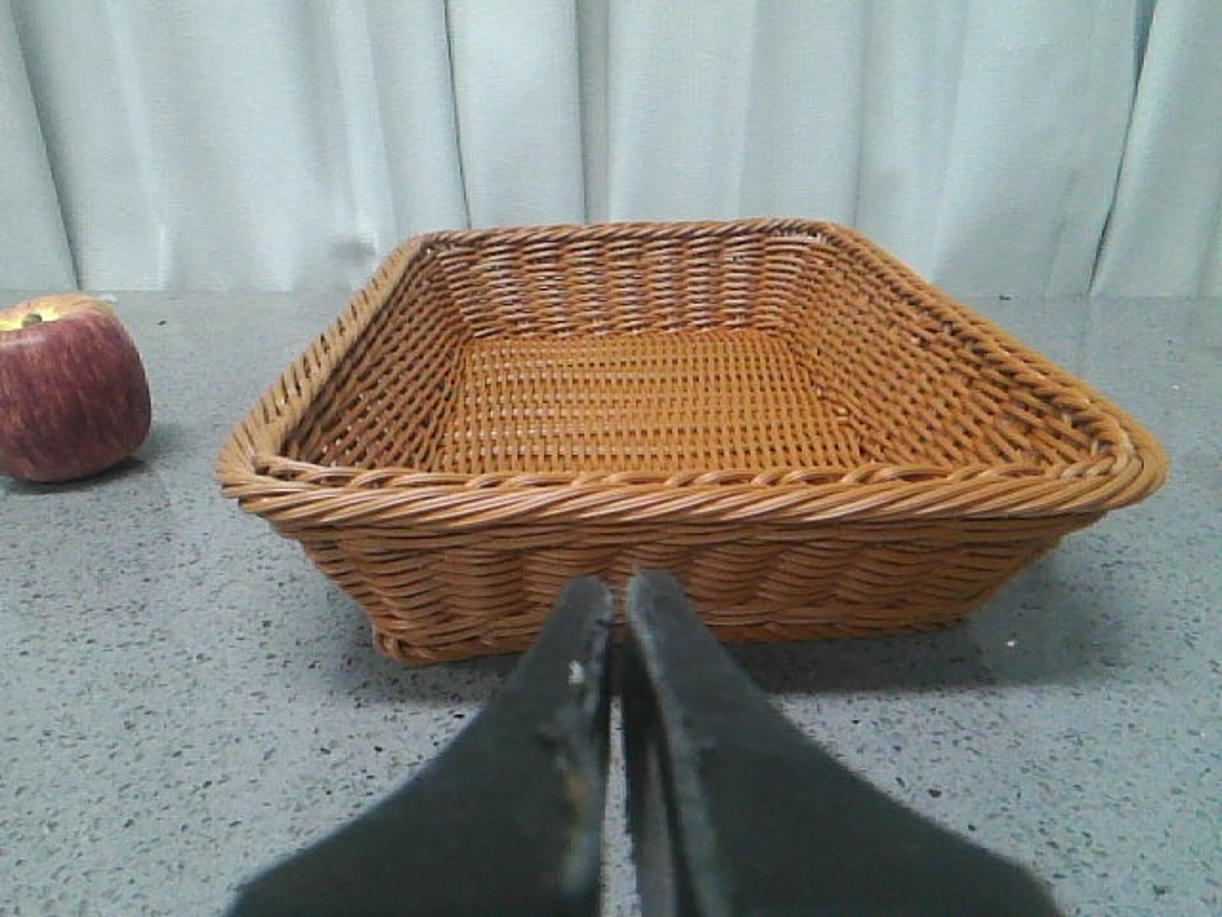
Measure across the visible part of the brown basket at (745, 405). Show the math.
Real span ≈ 24.0 cm
Opposite edges: (219, 459), (1115, 407)
Span in the image = √((1115 - 219)² + (459 - 407)²) = 898 px
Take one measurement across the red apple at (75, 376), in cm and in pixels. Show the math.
Real span ≈ 7.4 cm
Opposite edges: (75, 293), (75, 478)
Span in the image = 478 - 293 = 185 px
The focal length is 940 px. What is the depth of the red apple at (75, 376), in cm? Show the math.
Depth = focal length × real span / span in the image = 940 × 7.4 / 185 = 37.6 cm
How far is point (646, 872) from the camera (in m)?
0.094
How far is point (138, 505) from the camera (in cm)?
36.0
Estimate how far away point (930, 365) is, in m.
0.357
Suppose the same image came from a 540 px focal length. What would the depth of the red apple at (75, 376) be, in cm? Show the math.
Depth = focal length × real span / span in the image = 540 × 7.4 / 185 = 21.6 cm
